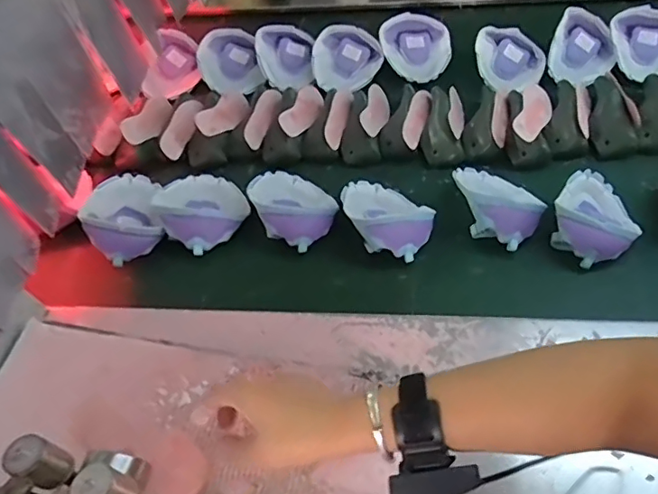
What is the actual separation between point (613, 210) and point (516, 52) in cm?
41.9

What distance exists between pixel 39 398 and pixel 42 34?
501 millimetres

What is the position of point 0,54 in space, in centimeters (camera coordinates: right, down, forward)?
(-41.9, -24.9, 77.5)

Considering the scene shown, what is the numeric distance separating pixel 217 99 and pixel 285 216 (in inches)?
14.92

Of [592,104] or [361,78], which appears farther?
[361,78]

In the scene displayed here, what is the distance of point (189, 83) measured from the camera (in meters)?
1.21

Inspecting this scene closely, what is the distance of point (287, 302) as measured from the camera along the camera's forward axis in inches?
31.66

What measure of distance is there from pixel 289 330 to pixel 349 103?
0.45 m

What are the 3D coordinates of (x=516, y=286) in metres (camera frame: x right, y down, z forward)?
(0.269, 0.057, 0.740)

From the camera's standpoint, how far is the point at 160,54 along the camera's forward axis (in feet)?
3.84

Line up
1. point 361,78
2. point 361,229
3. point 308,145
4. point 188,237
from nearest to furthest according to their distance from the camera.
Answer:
point 361,229 < point 188,237 < point 308,145 < point 361,78

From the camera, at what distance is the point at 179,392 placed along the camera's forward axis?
70.0 centimetres

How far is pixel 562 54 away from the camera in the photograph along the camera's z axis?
1.02 m

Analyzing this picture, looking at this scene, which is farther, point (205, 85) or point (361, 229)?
point (205, 85)

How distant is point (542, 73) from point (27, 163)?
881 mm

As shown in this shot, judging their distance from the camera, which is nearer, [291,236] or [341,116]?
[291,236]

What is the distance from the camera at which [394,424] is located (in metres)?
0.40

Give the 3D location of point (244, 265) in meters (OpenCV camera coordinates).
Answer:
(-0.127, 0.028, 0.860)

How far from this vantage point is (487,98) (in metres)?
0.95

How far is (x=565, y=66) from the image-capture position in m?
1.01

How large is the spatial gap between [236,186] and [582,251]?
0.58m

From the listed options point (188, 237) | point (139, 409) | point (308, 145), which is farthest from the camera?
point (308, 145)

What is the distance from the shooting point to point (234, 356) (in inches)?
28.26
